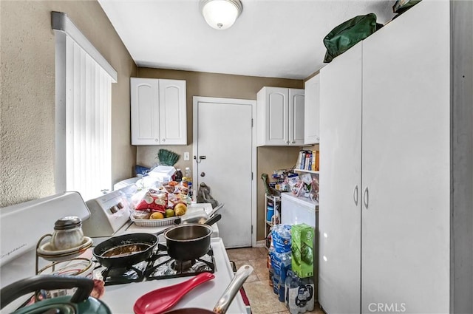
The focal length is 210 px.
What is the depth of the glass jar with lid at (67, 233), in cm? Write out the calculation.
Edge pixels: (67, 216), (67, 249)
Real size: about 9.0 cm
Size in pixels = 249 - 216 = 33 px
Depth = focal length * real size / size in pixels = 210 * 9.0 / 33 = 57.3 cm
